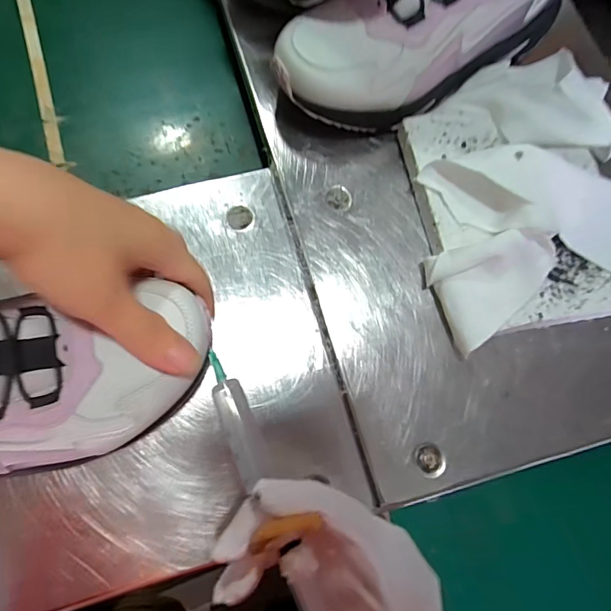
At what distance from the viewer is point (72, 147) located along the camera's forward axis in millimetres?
338

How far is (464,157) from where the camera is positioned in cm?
31.8

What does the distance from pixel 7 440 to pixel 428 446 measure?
237 mm

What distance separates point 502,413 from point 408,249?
11.9cm

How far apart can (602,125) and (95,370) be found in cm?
37.7

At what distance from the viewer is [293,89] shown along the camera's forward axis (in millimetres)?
297

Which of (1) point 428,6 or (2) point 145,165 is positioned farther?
(2) point 145,165

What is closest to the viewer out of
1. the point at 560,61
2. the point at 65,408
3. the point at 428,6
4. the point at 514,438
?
the point at 65,408

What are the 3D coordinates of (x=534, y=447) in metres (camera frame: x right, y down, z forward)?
(0.139, 0.085, 0.317)

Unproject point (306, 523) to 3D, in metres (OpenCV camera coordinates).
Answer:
(-0.002, 0.090, 0.205)

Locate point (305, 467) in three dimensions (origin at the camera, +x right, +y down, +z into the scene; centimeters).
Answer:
(-0.3, 11.3, 34.4)

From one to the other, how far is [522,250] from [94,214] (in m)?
0.258

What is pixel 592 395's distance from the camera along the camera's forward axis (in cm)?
32.9

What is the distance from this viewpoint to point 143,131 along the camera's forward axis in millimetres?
352

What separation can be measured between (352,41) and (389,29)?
0.081 ft

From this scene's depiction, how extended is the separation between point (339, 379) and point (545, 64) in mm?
301

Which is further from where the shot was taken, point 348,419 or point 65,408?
point 348,419

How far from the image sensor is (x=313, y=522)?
0.206 m

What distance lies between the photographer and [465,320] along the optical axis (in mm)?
309

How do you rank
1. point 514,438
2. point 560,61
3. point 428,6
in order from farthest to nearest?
1. point 560,61
2. point 514,438
3. point 428,6

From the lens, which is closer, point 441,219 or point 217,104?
point 441,219

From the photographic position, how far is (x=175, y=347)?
22.2cm

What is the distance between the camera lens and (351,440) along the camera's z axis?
302mm
